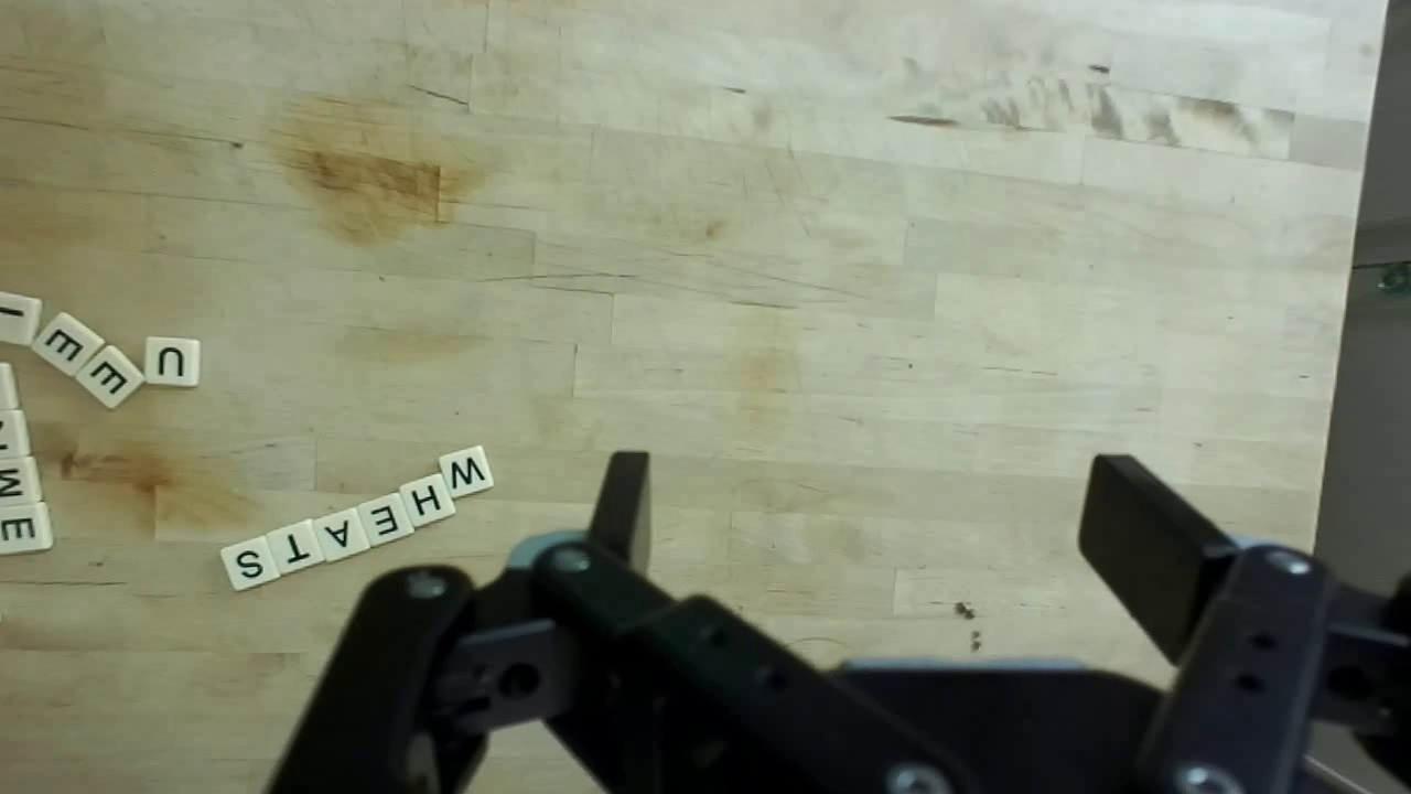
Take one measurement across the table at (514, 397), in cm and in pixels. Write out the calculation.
Actual size: about 59.8 cm
Opposite edges: (22, 397), (1332, 397)
Apparent size = 1332 - 22 = 1310 px
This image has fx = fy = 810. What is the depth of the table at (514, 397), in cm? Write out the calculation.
Distance = focal length * actual size / apparent size = 810 * 59.8 / 1310 = 37.0 cm
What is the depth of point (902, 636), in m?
0.388
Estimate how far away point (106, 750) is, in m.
0.334
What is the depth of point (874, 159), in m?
0.369
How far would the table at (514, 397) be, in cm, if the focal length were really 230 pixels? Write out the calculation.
Distance = focal length * actual size / apparent size = 230 * 59.8 / 1310 = 10.5 cm
